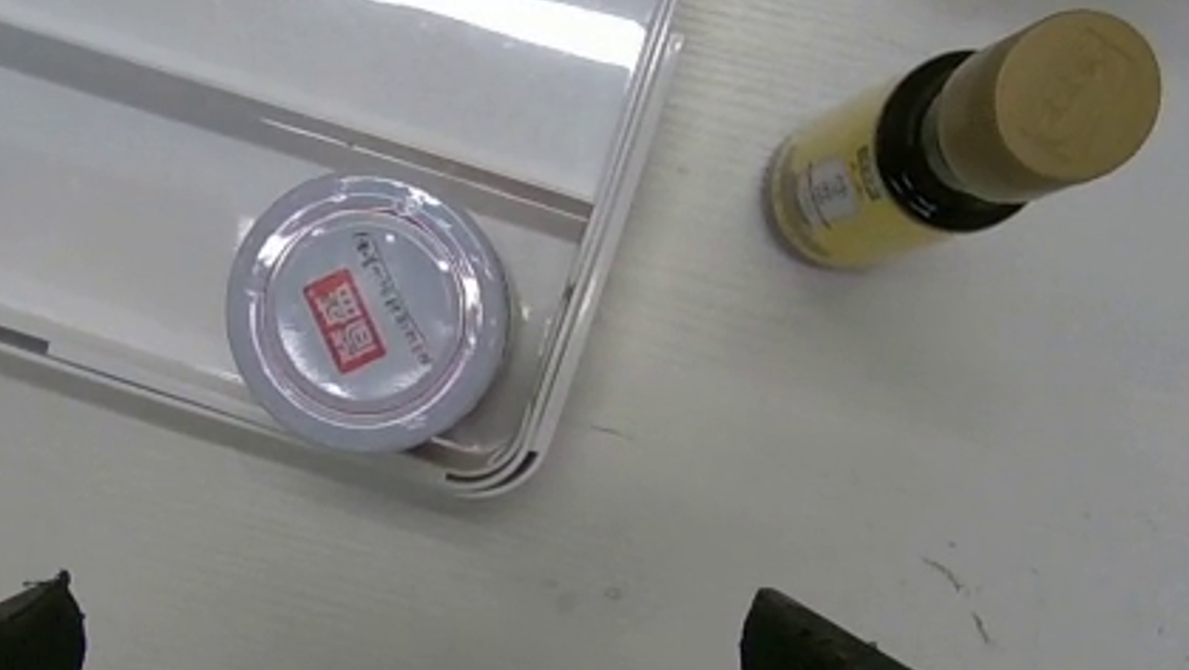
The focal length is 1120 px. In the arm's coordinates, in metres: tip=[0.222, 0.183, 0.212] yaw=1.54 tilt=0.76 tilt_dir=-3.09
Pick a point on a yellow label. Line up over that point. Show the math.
Yellow label: at (835, 211)
Spot straight below the gripper: (477, 477)
Error right in the picture ~ 0.088 m
Error up in the picture ~ 0.069 m
Picture right, in the arm's axes = (cos(yaw), sin(yaw)) = (cos(1.54), sin(1.54)) = (0.031, 1.000)
Picture up, in the arm's axes = (-sin(yaw), cos(yaw)) = (-1.000, 0.031)
Move = error right * picture right + error up * picture up = 0.088 * (0.031, 1.000) + 0.069 * (-1.000, 0.031) = (-0.066, 0.090) m
New position = tip + move = (0.222, 0.183) + (-0.066, 0.090) = (0.156, 0.273) m
Length of the move = sqrt((-0.066)**2 + 0.090**2) = 0.112 m
Lined up before the move (within 0.02 m)? 0.112 >= 0.02, so no
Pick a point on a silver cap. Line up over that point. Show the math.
Silver cap: at (370, 296)
Spot straight below the gripper: (477, 477)
Error right in the picture ~ -0.019 m
Error up in the picture ~ 0.045 m
Picture right, in the arm's axes = (cos(yaw), sin(yaw)) = (cos(1.54), sin(1.54)) = (0.031, 1.000)
Picture up, in the arm's axes = (-sin(yaw), cos(yaw)) = (-1.000, 0.031)
Move = error right * picture right + error up * picture up = -0.019 * (0.031, 1.000) + 0.045 * (-1.000, 0.031) = (-0.046, -0.018) m
New position = tip + move = (0.222, 0.183) + (-0.046, -0.018) = (0.176, 0.165) m
Length of the move = sqrt((-0.046)**2 + (-0.018)**2) = 0.049 m
Lined up before the move (within 0.02 m)? 0.049 >= 0.02, so no
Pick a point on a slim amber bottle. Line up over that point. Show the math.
Slim amber bottle: at (937, 154)
Spot straight below the gripper: (477, 477)
Error right in the picture ~ 0.091 m
Error up in the picture ~ 0.072 m
Picture right, in the arm's axes = (cos(yaw), sin(yaw)) = (cos(1.54), sin(1.54)) = (0.031, 1.000)
Picture up, in the arm's axes = (-sin(yaw), cos(yaw)) = (-1.000, 0.031)
Move = error right * picture right + error up * picture up = 0.091 * (0.031, 1.000) + 0.072 * (-1.000, 0.031) = (-0.069, 0.093) m
New position = tip + move = (0.222, 0.183) + (-0.069, 0.093) = (0.153, 0.276) m
Length of the move = sqrt((-0.069)**2 + 0.093**2) = 0.116 m
Lined up before the move (within 0.02 m)? 0.116 >= 0.02, so no
